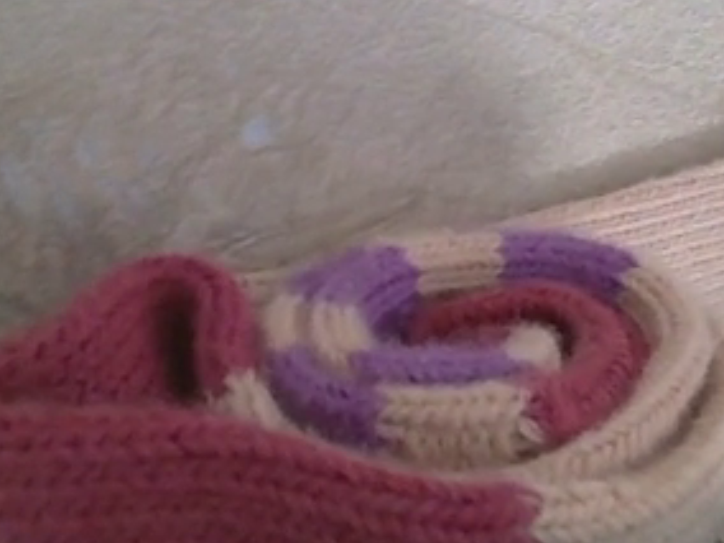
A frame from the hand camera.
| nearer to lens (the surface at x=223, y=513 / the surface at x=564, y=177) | the surface at x=223, y=513 |
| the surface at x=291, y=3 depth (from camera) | 0.089 m |
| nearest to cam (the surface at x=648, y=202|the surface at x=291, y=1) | the surface at x=291, y=1 |
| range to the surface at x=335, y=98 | 0.094 m |
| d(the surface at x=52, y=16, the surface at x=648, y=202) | 0.069 m |
